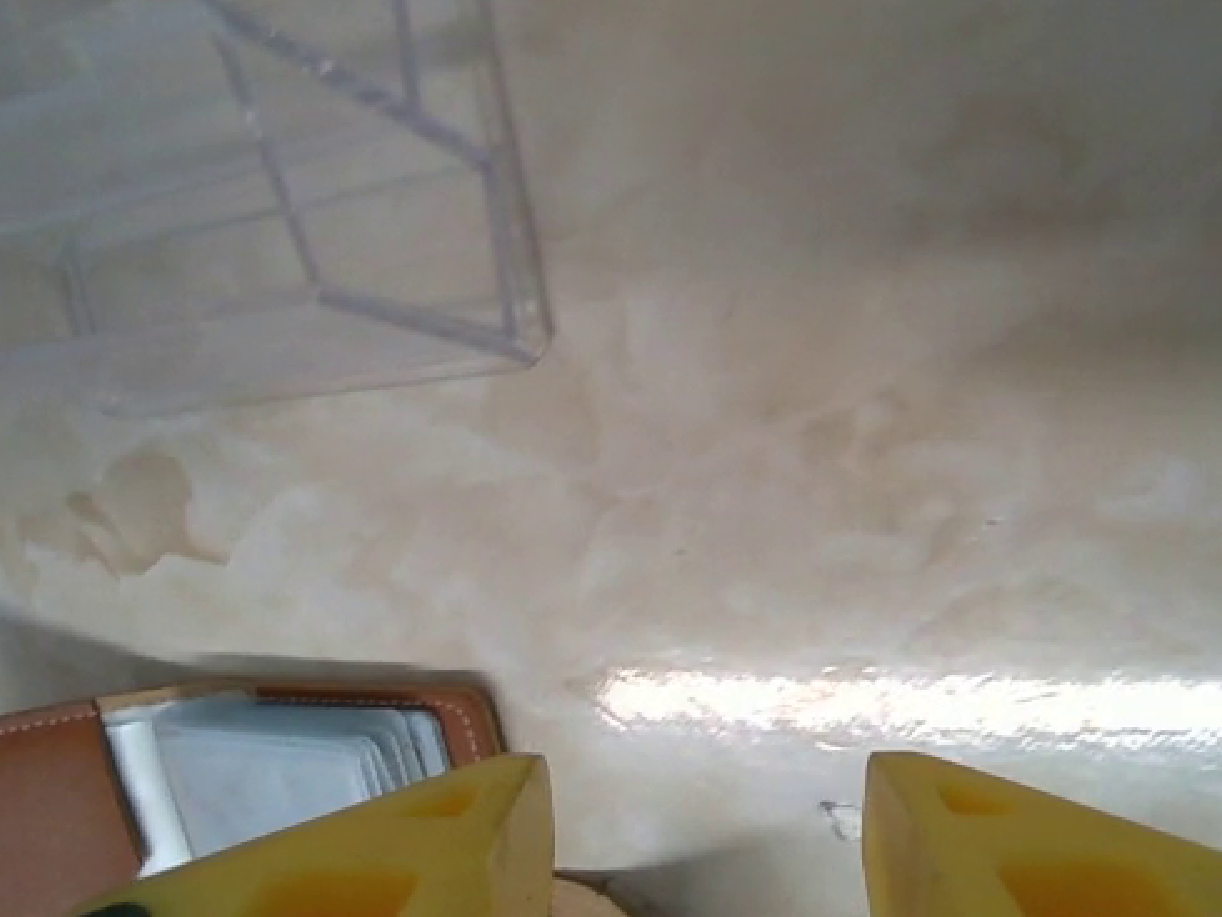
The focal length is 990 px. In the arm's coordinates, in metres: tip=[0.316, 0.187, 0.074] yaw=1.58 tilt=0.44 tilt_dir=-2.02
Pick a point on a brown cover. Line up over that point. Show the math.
Brown cover: at (16, 810)
Spot straight below the gripper: (869, 558)
Error right in the image: about -0.192 m
Error up in the image: about -0.085 m
Image right, in the arm's axes = (cos(yaw), sin(yaw)) = (cos(1.58), sin(1.58)) = (-0.009, 1.000)
Image up, in the arm's axes = (-sin(yaw), cos(yaw)) = (-1.000, -0.009)
Move = error right * image right + error up * image up = -0.192 * (-0.009, 1.000) + (-0.085) * (-1.000, -0.009) = (0.087, -0.191) m
Target = tip + move = (0.316, 0.187) + (0.087, -0.191) = (0.403, -0.004) m
Length of the move = sqrt(0.087^2 + (-0.191)^2) = 0.210 m
Lined up before the move (within 0.02 m)? 0.210 >= 0.02, so no
